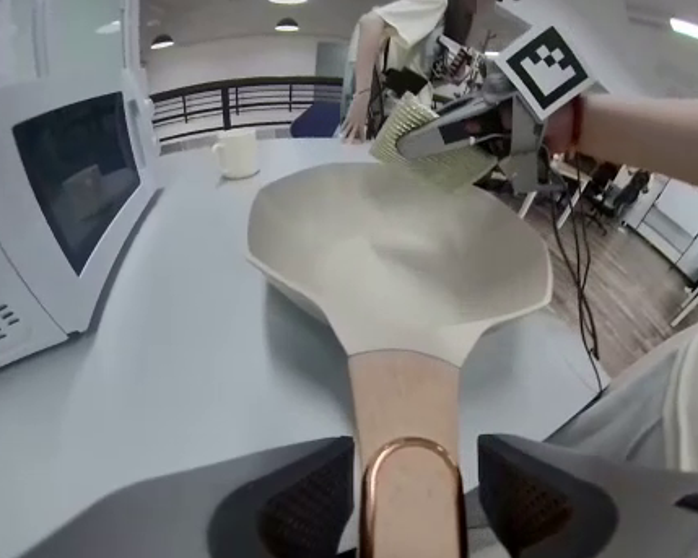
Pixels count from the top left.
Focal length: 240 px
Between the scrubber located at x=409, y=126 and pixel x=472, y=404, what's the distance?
27.4 centimeters
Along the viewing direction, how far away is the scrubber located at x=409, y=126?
23.2 centimeters
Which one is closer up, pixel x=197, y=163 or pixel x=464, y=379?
pixel x=464, y=379
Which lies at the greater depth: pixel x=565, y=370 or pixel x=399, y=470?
pixel x=565, y=370
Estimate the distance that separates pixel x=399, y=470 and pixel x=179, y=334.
24.0 centimeters
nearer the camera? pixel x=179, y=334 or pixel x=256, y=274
pixel x=179, y=334
